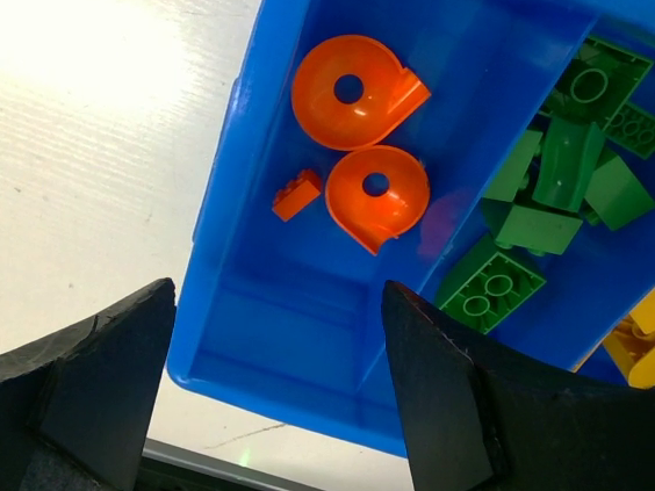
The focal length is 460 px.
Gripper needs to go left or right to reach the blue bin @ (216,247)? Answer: left
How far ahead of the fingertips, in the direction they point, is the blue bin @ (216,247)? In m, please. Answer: 0.019 m
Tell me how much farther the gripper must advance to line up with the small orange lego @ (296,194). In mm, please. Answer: 74 mm
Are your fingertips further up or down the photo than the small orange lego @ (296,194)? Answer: down
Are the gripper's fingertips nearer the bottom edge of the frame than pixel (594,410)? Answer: no
